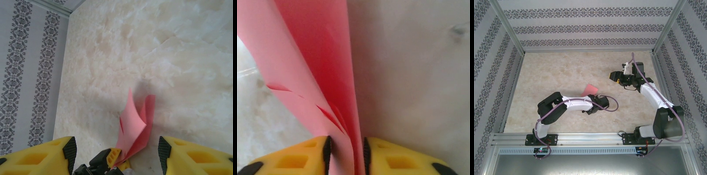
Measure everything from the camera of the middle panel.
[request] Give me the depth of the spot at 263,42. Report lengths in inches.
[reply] Approx. 4 inches.
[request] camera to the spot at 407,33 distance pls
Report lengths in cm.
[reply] Approx. 7 centimetres.
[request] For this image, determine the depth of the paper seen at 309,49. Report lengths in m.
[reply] Approx. 0.09 metres.
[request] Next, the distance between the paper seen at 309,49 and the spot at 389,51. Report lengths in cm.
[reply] Approx. 4 centimetres.
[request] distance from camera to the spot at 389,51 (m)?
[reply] Approx. 0.07 metres.
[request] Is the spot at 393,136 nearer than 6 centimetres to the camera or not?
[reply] Nope.
